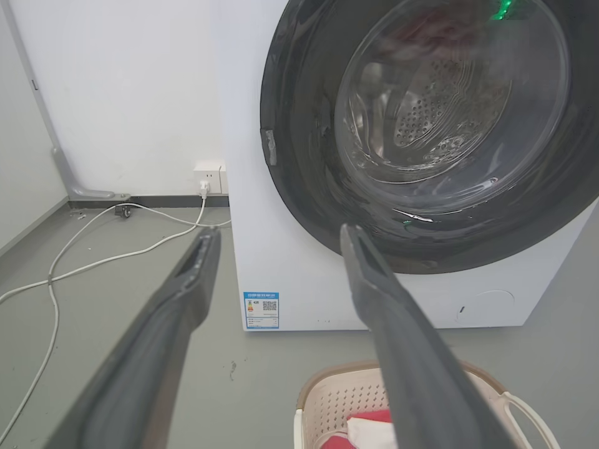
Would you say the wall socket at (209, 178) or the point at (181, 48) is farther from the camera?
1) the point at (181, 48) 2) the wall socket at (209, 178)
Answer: 2
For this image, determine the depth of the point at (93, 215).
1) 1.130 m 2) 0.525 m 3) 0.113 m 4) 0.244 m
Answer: 1
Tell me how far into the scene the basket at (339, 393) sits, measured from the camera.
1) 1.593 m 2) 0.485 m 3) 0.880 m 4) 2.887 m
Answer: 2
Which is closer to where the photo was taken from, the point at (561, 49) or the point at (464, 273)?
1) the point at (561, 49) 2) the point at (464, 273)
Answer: 1
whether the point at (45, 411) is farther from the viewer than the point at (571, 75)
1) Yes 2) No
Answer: 1
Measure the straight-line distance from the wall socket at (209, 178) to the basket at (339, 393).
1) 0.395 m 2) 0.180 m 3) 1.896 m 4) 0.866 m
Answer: 4
